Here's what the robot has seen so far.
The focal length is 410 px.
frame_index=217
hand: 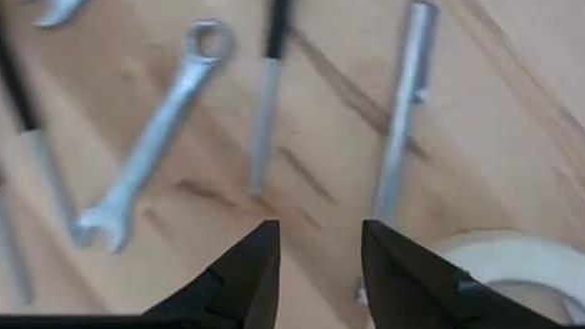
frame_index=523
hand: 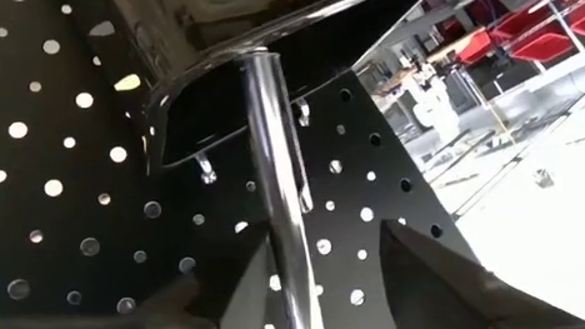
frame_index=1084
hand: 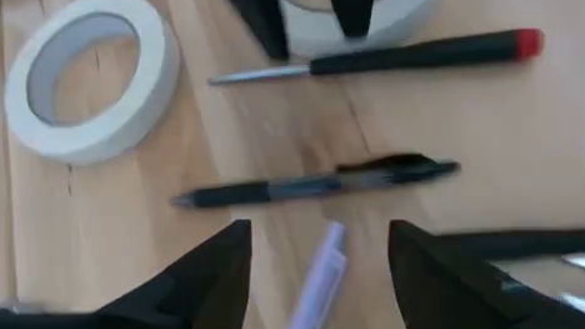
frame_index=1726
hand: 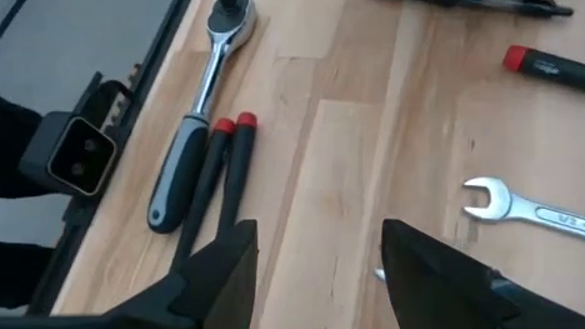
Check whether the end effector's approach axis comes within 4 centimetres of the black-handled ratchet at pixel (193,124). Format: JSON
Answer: {"value": false}
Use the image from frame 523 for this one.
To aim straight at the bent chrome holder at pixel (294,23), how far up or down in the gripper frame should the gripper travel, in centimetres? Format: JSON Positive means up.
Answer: {"up_cm": 5.3}
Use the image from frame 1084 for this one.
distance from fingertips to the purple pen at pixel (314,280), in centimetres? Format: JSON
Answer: {"value_cm": 7.9}
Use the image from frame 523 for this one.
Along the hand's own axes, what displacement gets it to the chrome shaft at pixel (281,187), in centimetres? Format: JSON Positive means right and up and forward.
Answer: {"right_cm": -1.1, "up_cm": 1.5, "forward_cm": -0.3}
